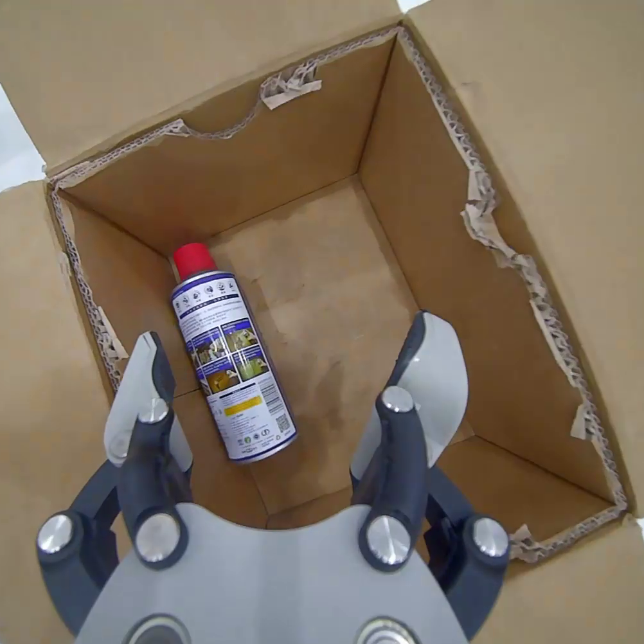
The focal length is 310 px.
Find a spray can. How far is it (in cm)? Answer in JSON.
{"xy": [232, 366], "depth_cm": 24.7}
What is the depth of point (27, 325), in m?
0.162
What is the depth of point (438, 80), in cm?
16.0
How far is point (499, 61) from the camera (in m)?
0.147
